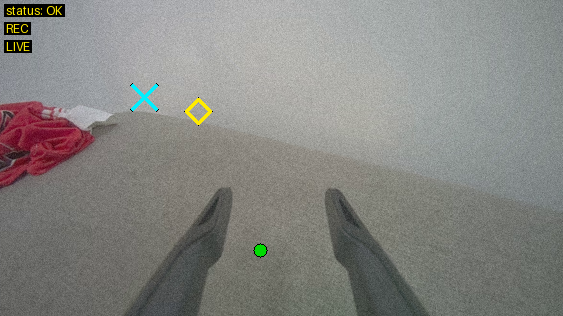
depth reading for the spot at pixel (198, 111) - 24.3 inches
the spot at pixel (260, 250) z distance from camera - 7.8 inches
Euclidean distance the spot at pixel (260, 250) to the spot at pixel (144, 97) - 26.6 inches
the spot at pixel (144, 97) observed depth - 27.0 inches
